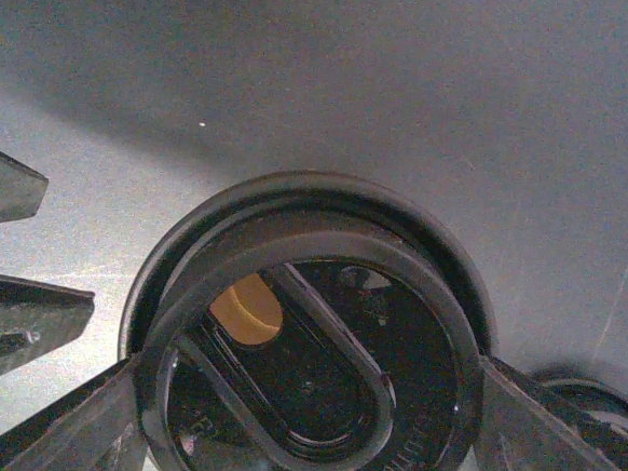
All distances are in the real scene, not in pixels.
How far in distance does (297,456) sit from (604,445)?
2.33 inches

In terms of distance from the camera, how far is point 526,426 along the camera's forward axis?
7.1 centimetres

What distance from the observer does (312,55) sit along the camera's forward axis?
0.681 feet

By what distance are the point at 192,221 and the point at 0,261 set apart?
0.173m

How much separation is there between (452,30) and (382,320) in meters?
0.179

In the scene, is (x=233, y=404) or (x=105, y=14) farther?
(x=105, y=14)

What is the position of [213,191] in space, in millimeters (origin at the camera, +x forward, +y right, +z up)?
(211, -51, 22)

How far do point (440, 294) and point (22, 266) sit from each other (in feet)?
0.695

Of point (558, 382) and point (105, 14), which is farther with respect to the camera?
point (558, 382)

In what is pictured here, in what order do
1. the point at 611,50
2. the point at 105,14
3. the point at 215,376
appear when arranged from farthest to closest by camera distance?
the point at 611,50, the point at 105,14, the point at 215,376

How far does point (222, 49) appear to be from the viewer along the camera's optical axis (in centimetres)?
20.4

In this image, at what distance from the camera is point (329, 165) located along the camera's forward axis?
21.5 centimetres

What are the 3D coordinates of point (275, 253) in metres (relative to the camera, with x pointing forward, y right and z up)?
(0.080, -0.007, -0.003)

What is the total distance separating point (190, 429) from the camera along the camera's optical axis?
0.295 ft

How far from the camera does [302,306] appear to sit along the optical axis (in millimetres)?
88

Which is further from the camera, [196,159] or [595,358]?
[595,358]

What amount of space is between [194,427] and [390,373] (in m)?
0.044

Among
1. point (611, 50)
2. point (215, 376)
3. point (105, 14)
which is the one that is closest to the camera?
point (215, 376)

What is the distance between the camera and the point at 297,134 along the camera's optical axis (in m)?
0.211

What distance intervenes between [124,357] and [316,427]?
0.152ft

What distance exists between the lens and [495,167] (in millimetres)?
222

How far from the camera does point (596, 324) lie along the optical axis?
0.775ft

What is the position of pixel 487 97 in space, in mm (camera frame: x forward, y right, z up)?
(217, 88, 70)
